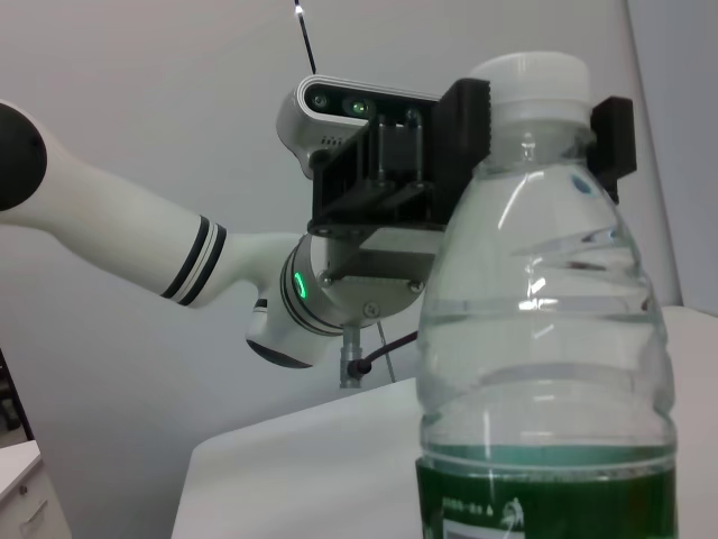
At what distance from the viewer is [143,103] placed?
2.335 feet

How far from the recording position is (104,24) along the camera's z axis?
690mm

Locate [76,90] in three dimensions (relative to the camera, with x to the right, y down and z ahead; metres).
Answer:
(-0.293, -0.183, 0.695)

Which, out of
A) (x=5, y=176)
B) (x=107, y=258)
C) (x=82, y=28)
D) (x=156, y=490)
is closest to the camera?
(x=5, y=176)

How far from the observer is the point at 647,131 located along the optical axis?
77.9 centimetres

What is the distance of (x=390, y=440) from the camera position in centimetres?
65.1

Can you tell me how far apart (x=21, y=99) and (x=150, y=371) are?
0.309 metres

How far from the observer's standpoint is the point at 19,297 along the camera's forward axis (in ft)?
2.345

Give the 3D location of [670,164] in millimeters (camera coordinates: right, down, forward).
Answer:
(336, -118, 759)

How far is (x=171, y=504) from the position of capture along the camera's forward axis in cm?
78.9

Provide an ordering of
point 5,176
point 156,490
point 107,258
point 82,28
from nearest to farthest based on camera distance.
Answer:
1. point 5,176
2. point 107,258
3. point 82,28
4. point 156,490

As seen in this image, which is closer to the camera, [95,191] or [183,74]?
[95,191]

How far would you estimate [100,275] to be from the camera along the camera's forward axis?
72.4 centimetres

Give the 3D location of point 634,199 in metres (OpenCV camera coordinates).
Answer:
(0.311, -0.083, 0.795)

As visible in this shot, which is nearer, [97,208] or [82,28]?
[97,208]

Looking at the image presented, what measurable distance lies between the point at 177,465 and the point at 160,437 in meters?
0.039

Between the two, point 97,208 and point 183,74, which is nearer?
point 97,208

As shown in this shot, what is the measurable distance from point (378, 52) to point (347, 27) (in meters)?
0.042

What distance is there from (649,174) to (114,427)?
26.31 inches

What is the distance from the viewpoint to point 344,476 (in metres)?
0.602

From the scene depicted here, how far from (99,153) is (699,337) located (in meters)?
0.651

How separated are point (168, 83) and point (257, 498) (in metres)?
0.426

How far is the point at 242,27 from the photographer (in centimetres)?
72.0
